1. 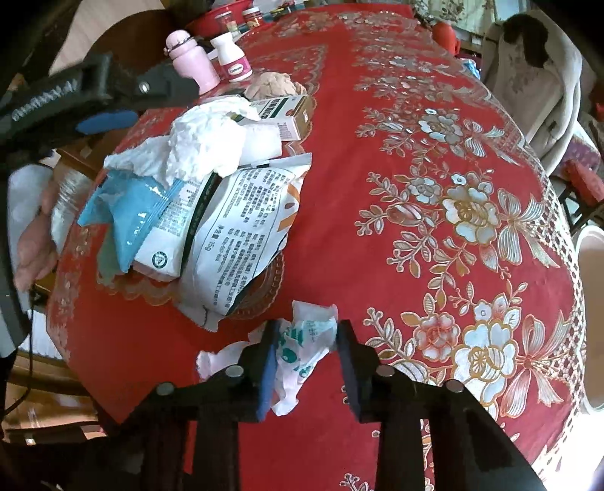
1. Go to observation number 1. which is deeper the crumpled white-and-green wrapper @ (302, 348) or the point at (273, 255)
the point at (273, 255)
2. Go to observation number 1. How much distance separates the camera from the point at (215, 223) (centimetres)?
about 12.7 centimeters
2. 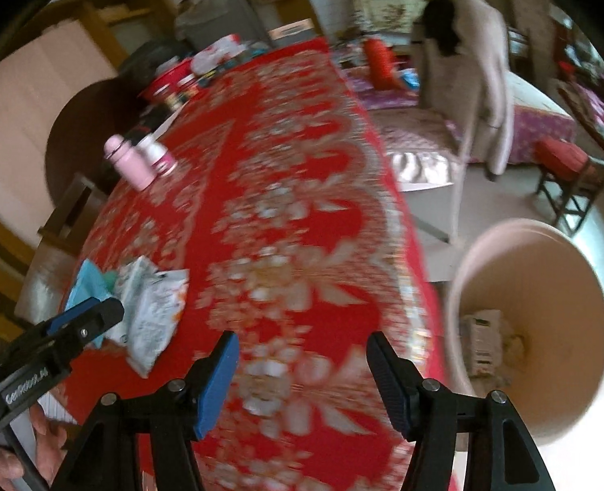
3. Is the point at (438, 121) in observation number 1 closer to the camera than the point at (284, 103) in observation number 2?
yes
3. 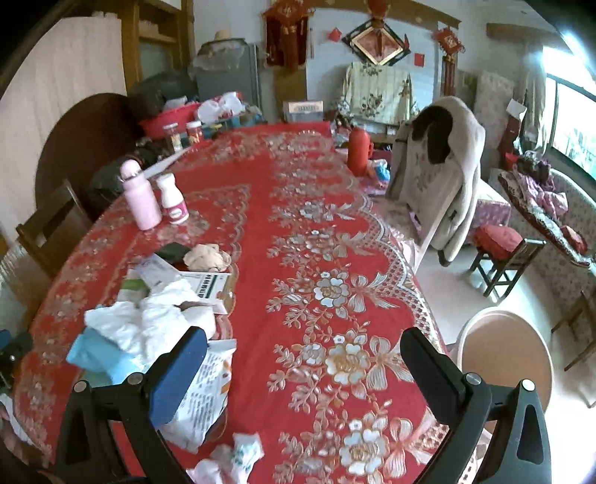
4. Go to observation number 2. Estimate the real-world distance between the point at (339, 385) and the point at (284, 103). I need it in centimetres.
about 54.3 centimeters
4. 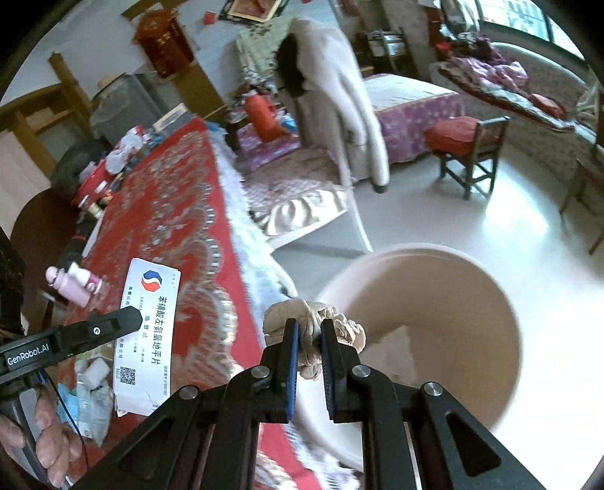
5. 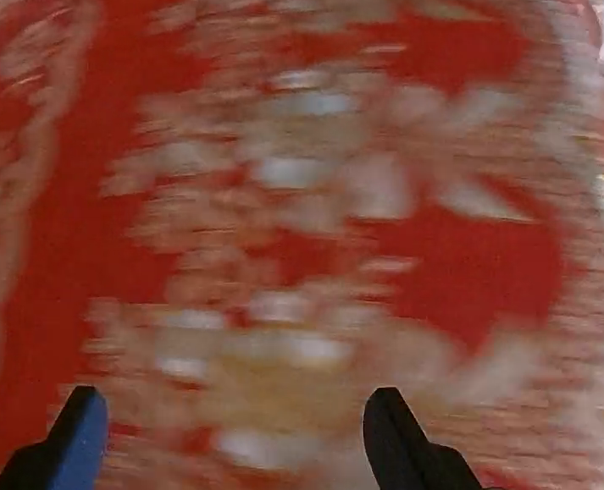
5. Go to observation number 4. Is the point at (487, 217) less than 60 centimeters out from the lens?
no
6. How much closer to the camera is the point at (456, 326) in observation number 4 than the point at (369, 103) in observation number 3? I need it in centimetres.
182.0 centimeters
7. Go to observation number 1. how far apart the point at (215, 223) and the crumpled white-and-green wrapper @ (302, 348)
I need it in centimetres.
about 8.4 centimeters
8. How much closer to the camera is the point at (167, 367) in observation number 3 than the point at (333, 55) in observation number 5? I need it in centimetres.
14.9 centimeters
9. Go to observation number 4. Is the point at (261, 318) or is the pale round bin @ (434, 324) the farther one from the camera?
the pale round bin @ (434, 324)
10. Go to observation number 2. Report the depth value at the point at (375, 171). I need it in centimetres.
about 27.2 centimeters
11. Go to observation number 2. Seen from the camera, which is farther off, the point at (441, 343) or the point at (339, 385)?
the point at (441, 343)
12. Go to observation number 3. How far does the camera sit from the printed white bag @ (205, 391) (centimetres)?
about 18.2 centimeters
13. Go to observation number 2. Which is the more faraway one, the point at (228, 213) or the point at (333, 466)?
the point at (228, 213)
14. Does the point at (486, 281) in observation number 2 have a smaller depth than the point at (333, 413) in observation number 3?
no
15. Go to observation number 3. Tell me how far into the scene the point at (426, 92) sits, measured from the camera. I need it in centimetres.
about 202.1 centimeters
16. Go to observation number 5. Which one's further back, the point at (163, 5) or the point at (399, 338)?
the point at (163, 5)
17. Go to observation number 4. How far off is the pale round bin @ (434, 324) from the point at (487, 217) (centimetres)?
about 101.9 centimeters
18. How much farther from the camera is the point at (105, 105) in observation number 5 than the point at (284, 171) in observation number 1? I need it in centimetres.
9.4 centimeters
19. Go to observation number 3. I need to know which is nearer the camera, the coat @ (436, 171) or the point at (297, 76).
the coat @ (436, 171)
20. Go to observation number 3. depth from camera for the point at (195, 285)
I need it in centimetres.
about 28.1 centimeters
